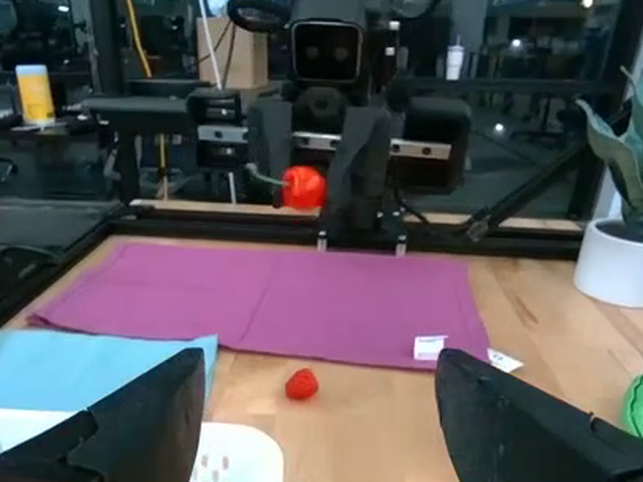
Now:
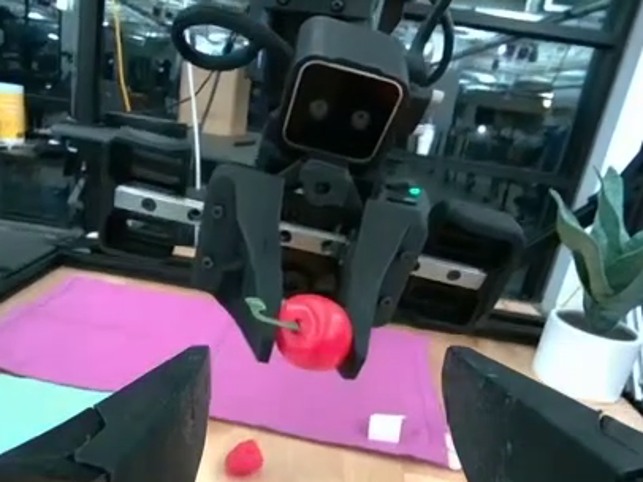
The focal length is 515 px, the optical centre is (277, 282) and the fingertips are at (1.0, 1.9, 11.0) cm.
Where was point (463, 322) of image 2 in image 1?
[499, 243]
